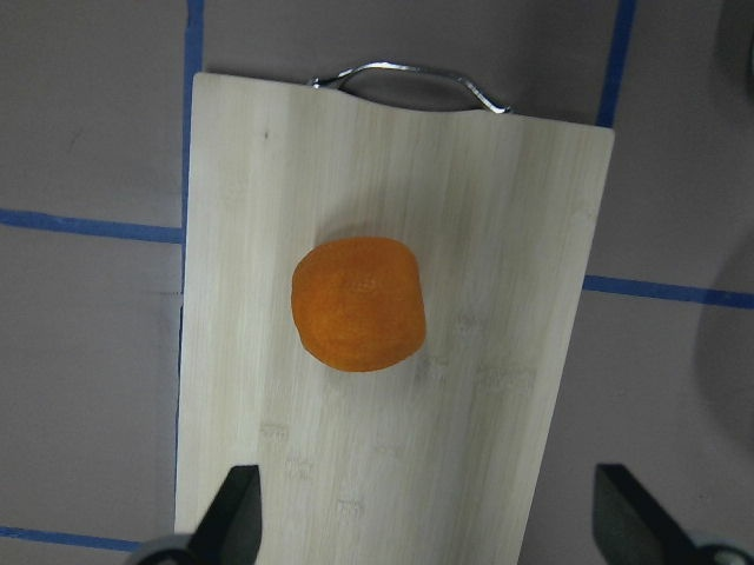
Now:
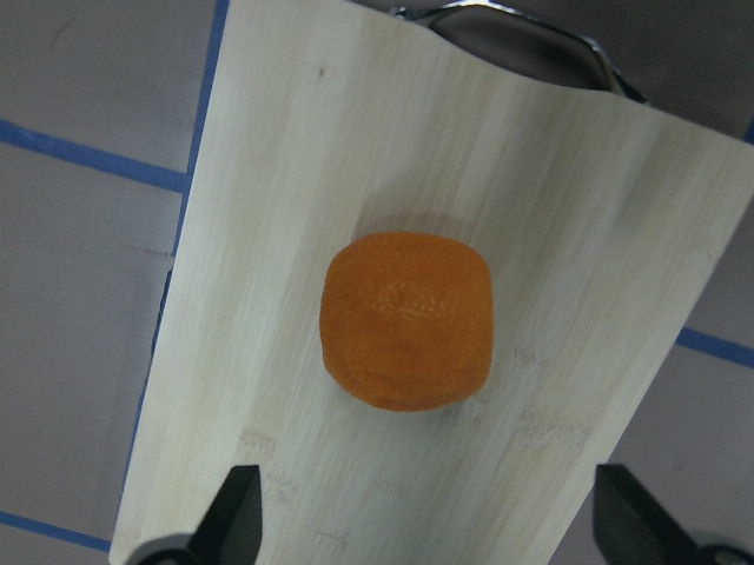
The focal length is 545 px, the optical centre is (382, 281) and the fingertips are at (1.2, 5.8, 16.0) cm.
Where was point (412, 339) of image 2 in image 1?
[356, 309]
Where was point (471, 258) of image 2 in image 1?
[394, 246]
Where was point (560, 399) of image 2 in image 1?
[504, 350]
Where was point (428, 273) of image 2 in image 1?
[360, 262]
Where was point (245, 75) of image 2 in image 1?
[212, 147]
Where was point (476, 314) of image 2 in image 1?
[399, 284]
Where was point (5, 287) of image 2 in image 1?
[58, 344]
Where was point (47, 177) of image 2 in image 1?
[79, 250]
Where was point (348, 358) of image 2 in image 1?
[315, 332]
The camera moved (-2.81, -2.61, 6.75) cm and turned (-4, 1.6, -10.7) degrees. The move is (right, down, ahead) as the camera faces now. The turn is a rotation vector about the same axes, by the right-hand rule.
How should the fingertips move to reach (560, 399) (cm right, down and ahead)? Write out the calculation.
Same point in image 1: (504, 350)
Lens distortion: small
Corrected for the turn = (504, 350) rotated by (4, -1.6, 10.7) degrees = (476, 331)
Disparity in x = 476 - 560 = -84 px
Pixels from centre = 476 - 382 = 94 px
Depth = (focal length * move right - pixels from centre * move ahead) / disparity = (545 * (-2.81) - 94 * 6.75) / (-84) = (-1531.45 - 634.5) / (-84) = -2165.95 / (-84) = 25.8 cm
Right of the camera = (x - centre x) * depth / focal length = (560 - 382) * 25.8 / 545 = 8.4 cm
Down from the camera = (y - centre y) * depth / focal length = (399 - 281) * 25.8 / 545 = 5.6 cm
From the fingertips = (right, down, depth) - fingertips = (8.4, 5.6, 25.8) - (1.2, 5.8, 16.0) = (7.2, -0.2, 9.8) cm
Between the fingers? no
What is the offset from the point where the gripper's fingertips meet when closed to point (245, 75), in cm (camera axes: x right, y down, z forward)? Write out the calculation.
Same point in image 1: (212, 147)
Lens distortion: small
Corrected for the turn = (212, 147) rotated by (4, -1.6, 10.7) degrees = (224, 73)
Disparity in x = 224 - 245 = -21 px
Pixels from centre = 224 - 382 = -158 px
Depth = (focal length * move right - pixels from centre * move ahead) / disparity = (545 * (-2.81) - (-158) * 6.75) / (-21) = (-1531.45 - (-1066.5)) / (-21) = -464.95 / (-21) = 22.1 cm
Right of the camera = (x - centre x) * depth / focal length = (245 - 382) * 22.1 / 545 = -5.6 cm
Down from the camera = (y - centre y) * depth / focal length = (75 - 281) * 22.1 / 545 = -8.4 cm
From the fingertips = (right, down, depth) - fingertips = (-5.6, -8.4, 22.1) - (1.2, 5.8, 16.0) = (-6.8, -14.2, 6.1) cm
Between the fingers? no
